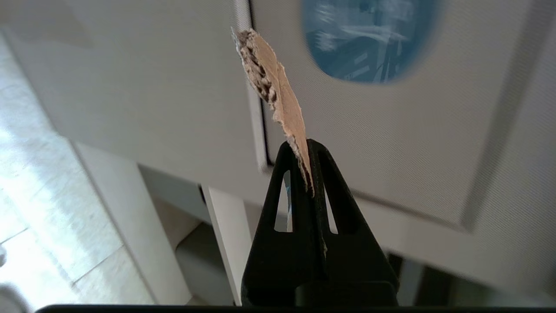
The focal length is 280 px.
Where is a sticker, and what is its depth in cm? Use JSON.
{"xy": [365, 34], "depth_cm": 18.4}
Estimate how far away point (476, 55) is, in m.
0.156
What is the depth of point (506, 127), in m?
0.166
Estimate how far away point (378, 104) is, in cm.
20.5
